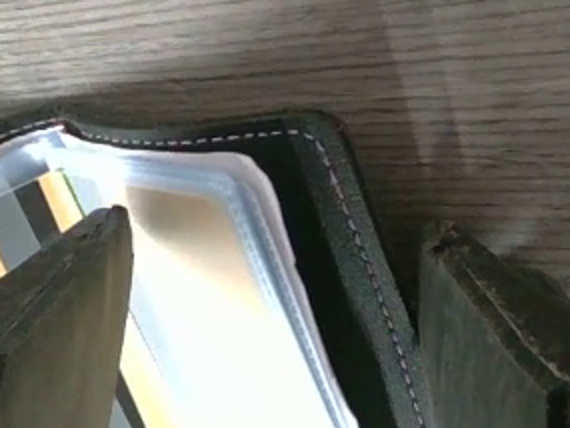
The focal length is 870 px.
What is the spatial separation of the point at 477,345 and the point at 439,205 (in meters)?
0.05

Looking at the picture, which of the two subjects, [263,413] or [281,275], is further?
[263,413]

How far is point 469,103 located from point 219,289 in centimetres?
5.6

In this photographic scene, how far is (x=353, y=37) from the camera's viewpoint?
135 mm

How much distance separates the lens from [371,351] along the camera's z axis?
155 mm

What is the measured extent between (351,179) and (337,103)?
13mm

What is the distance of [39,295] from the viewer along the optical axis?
106mm

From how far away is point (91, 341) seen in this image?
0.12 metres

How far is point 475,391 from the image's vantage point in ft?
0.35

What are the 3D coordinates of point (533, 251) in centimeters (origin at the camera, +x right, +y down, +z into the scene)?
(4.1, 0.6, 14.4)

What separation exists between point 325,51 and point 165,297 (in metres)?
0.06

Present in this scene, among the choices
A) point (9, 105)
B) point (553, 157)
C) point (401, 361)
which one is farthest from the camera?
point (9, 105)

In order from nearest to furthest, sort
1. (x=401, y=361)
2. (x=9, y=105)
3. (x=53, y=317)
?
(x=53, y=317) → (x=401, y=361) → (x=9, y=105)

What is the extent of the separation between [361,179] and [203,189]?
26 millimetres

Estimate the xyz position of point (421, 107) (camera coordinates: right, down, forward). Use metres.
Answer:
(0.022, -0.017, 0.137)

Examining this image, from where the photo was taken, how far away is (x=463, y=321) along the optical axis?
0.367 ft

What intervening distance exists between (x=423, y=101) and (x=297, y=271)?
0.119ft

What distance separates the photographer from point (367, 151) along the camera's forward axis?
5.74 inches

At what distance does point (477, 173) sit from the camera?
13.9 cm

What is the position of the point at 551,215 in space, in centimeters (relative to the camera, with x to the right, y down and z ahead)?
(4.2, 0.0, 13.8)

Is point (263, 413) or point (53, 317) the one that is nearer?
point (53, 317)

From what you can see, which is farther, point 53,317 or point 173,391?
point 173,391

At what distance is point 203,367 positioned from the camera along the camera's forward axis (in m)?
0.17
